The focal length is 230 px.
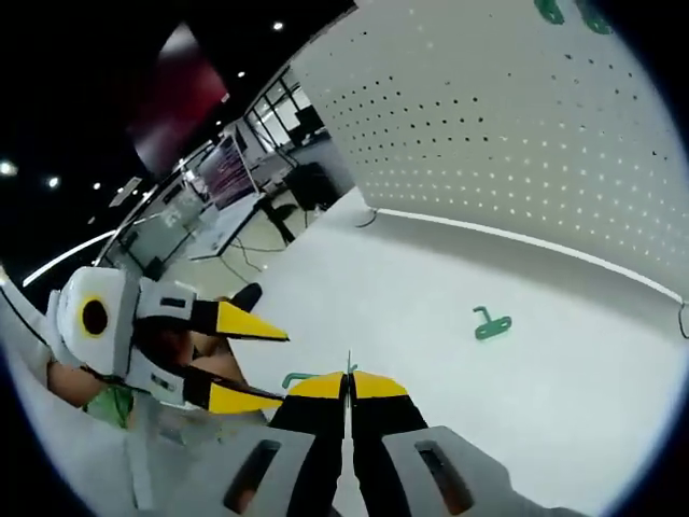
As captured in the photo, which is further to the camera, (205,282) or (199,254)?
(205,282)

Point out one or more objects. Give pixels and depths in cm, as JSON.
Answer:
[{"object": "table", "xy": [431, 280], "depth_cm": 30.5}]

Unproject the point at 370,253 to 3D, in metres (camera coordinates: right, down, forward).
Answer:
(0.040, -0.023, 0.408)

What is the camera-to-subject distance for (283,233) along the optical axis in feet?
2.992

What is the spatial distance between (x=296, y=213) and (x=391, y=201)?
2.810 m

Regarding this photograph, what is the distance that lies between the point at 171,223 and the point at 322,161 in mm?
4386

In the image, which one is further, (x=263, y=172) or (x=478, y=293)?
(x=263, y=172)

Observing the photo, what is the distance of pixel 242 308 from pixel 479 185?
492mm

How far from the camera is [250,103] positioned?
175.62 inches

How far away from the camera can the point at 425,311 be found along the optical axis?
0.275 m

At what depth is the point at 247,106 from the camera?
4.480 metres

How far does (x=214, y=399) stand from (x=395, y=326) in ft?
0.740

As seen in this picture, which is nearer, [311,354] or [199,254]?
[311,354]

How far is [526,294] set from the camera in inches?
8.43

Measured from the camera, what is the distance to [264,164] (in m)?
4.243

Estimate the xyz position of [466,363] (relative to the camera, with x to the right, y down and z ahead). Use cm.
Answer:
(12.6, 10.4, 20.4)

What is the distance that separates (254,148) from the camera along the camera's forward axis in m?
5.165

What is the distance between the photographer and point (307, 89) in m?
0.327
